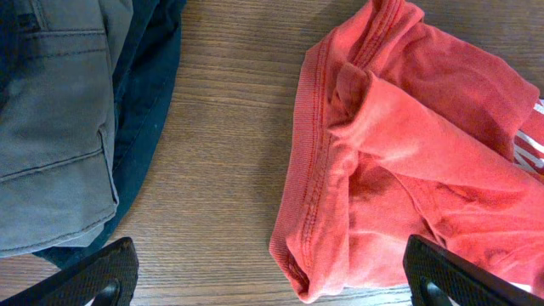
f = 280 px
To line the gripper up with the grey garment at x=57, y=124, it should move 10.1 cm left and 2.8 cm up.
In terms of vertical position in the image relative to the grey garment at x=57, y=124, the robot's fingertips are further down.
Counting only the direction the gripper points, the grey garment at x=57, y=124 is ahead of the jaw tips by 5.1 cm.
